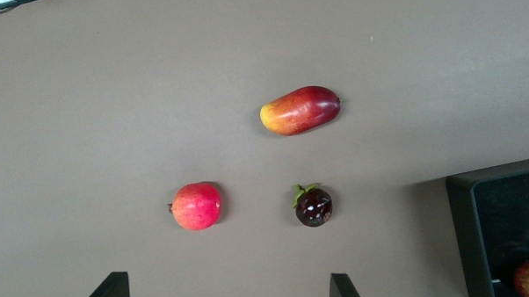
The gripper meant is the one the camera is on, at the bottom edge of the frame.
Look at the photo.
Q: Move the jaws to point at the elongated red-yellow fruit at [307, 107]: how far each way? Answer in meters.
A: 0.093 m right, then 0.112 m up
Q: How big is the sideways gap from the hand to the smoother pinkish-red round fruit at [196, 206], and which way? Answer in meters.
A: 0.075 m left
Q: If the gripper moves 0.8 m in the direction it points, is it still short of the smoother pinkish-red round fruit at [196, 206], or not? True or false?
A: false
Q: If the hand keeps moving straight where it points, how far until the fingertips are level with the elongated red-yellow fruit at [307, 107]? Answer in meters.
A: 0.349 m
